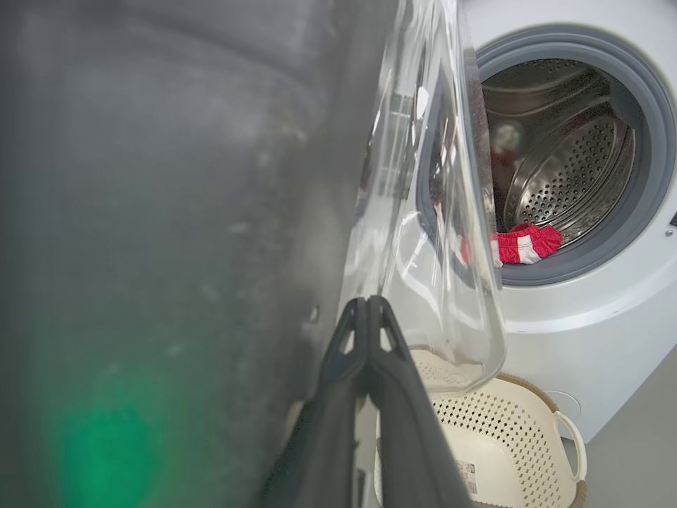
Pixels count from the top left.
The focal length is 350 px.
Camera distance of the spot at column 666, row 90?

12.9 in from the camera.

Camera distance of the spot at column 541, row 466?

19.6 in from the camera.

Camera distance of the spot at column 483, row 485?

20.6 in from the camera.

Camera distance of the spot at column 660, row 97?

12.9 in from the camera.

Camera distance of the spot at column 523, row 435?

21.6 in from the camera.

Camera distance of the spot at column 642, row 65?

12.7 in from the camera.

